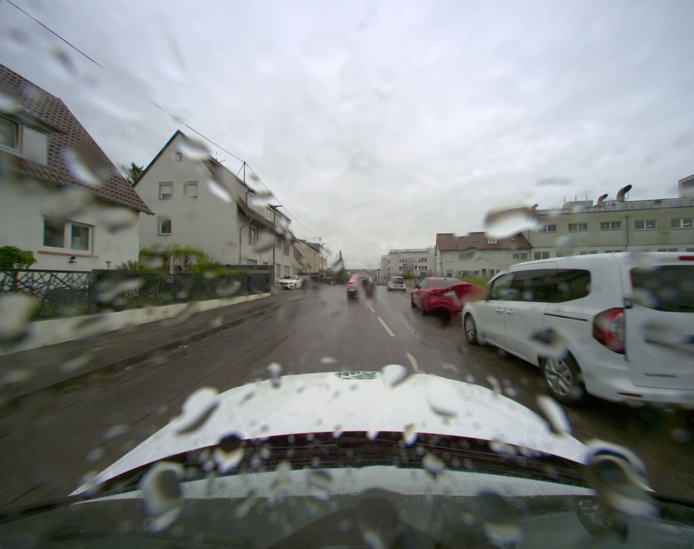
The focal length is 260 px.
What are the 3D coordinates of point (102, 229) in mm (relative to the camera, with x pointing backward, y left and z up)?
(-10553, 10132, 1740)

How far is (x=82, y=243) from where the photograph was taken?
1015cm

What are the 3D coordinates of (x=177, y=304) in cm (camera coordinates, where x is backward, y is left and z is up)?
(-902, 606, -109)

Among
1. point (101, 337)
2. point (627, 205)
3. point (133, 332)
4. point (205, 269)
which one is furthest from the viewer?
point (627, 205)

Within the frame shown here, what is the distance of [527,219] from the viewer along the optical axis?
5000 cm

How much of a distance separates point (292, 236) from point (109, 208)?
23249 millimetres

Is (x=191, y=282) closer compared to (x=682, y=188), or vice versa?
(x=191, y=282)

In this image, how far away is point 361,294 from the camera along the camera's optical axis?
16.6 metres

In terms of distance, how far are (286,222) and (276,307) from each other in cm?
2265

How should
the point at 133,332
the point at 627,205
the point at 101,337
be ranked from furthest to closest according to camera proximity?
the point at 627,205 → the point at 133,332 → the point at 101,337

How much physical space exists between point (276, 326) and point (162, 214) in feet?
61.9

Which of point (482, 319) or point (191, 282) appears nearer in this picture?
point (482, 319)

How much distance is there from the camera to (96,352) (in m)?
6.32

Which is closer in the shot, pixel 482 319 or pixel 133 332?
pixel 482 319

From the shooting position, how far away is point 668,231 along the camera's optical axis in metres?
42.1

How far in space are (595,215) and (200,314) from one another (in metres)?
60.3

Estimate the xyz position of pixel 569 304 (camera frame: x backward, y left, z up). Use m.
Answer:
(-3.12, -2.61, -0.38)

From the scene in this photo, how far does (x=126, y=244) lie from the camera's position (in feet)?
38.1

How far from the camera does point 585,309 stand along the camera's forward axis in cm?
288

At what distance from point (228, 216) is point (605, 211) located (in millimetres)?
58610

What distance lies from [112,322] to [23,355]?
179cm

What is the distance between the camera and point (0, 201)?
24.8ft

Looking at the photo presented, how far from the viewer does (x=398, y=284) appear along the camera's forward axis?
27090mm
